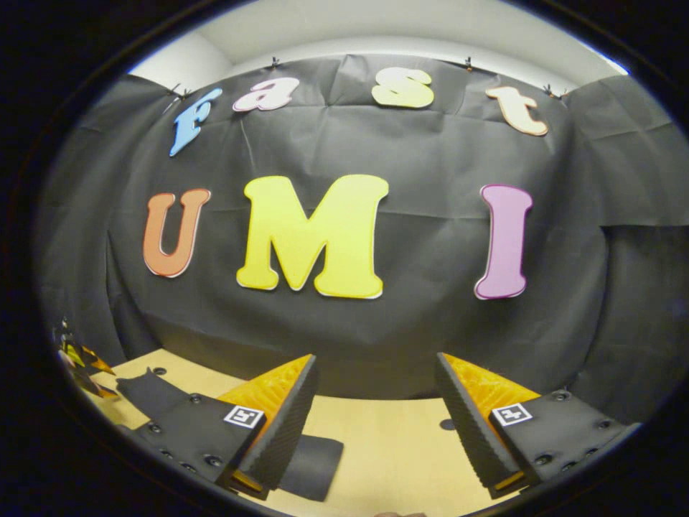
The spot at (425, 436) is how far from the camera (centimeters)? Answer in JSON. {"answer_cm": 37.1}
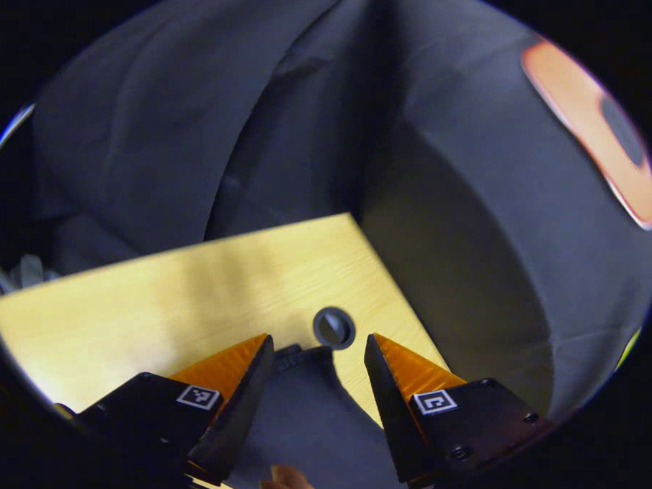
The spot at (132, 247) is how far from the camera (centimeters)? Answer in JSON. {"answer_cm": 53.8}
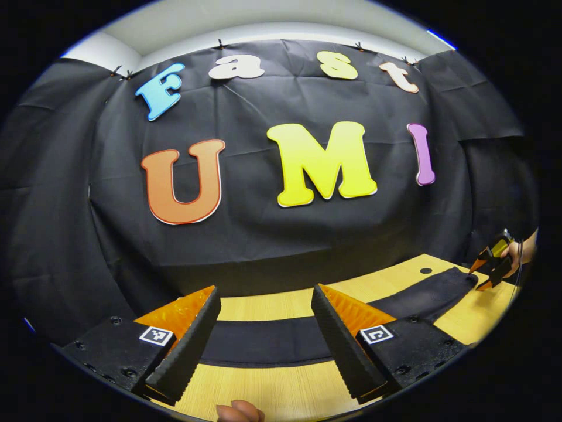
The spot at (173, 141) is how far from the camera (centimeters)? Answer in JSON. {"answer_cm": 25.3}
